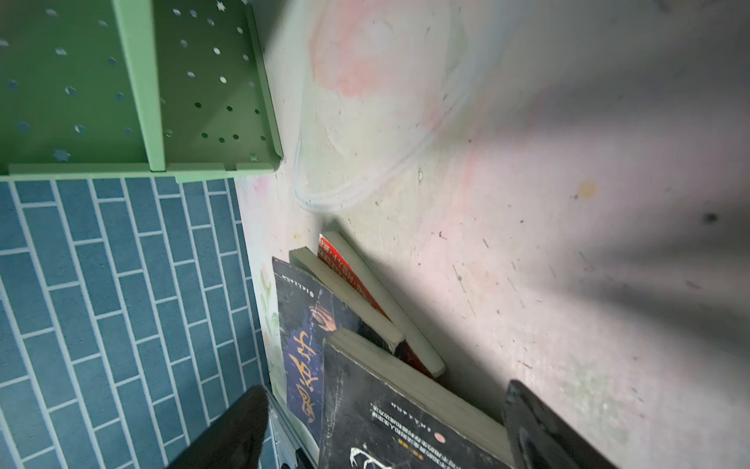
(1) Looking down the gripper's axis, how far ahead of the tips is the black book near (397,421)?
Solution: around 33 millimetres
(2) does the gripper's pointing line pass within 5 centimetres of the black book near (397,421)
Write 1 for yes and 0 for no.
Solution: 0
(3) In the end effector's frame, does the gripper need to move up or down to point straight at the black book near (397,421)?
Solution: down
